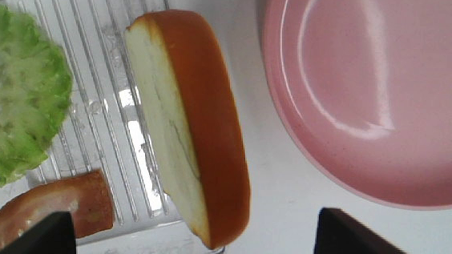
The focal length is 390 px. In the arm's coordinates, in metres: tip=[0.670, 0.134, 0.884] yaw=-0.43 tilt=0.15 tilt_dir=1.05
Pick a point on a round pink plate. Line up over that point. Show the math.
Round pink plate: pixel (372, 71)
Where the gripper would land: (191, 203)
Offset right in the picture ≈ 0.120 m
Offset up in the picture ≈ 0.044 m
Picture right, in the arm's axes = (cos(yaw), sin(yaw)) = (cos(-0.43), sin(-0.43)) = (0.909, -0.417)
Picture up, in the arm's axes = (-sin(yaw), cos(yaw)) = (0.417, 0.909)
Move = offset right × picture right + offset up × picture up = 0.120 × (0.909, -0.417) + 0.044 × (0.417, 0.909) = (0.127, -0.010) m
Goal = tip + move = (0.670, 0.134) + (0.127, -0.010) = (0.797, 0.124) m
Length of the move = √(0.127² + (-0.010)²) = 0.127 m
Lined up before moving (within 0.02 m)? 0.127 ≥ 0.02, so no
